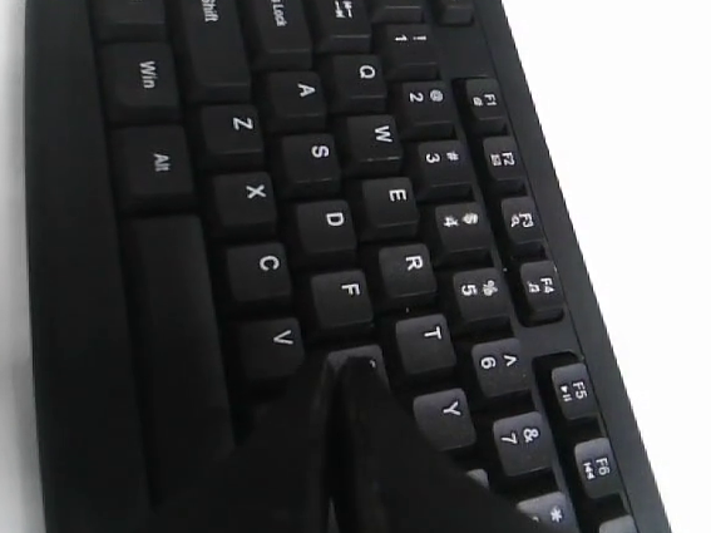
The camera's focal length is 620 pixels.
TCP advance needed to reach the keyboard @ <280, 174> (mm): 57
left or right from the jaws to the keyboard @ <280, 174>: left
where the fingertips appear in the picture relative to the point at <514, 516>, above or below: above
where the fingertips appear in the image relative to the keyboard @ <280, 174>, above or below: below
